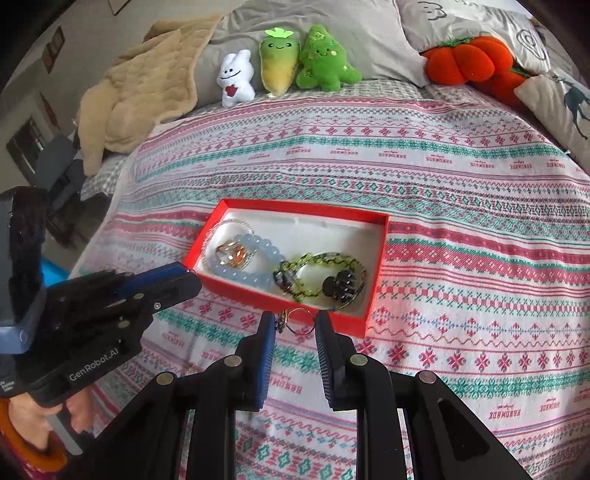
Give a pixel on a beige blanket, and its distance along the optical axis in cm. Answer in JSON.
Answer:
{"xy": [140, 103], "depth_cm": 58.8}

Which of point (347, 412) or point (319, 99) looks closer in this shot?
point (347, 412)

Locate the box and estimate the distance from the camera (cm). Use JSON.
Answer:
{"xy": [240, 294], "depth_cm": 19.1}

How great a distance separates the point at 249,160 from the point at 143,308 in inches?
12.36

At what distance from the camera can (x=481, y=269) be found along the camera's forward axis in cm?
17.2

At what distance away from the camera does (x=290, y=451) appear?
0.447 feet

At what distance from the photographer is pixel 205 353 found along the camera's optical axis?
20.8 centimetres

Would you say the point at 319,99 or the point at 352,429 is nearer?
the point at 352,429

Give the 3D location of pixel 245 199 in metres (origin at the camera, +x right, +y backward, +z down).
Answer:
(-0.053, -0.228, -0.062)

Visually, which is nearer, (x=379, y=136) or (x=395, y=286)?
(x=395, y=286)

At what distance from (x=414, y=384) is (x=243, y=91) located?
69.5 cm

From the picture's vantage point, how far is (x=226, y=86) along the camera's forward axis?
48.8 centimetres

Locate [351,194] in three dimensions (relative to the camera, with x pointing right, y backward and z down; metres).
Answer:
(0.066, -0.258, -0.077)

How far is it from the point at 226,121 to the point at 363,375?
509mm

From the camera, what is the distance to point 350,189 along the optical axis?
0.870 feet

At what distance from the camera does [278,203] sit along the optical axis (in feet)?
0.700

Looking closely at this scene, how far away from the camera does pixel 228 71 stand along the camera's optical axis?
0.457m

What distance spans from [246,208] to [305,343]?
0.495 ft

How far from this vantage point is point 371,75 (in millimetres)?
467
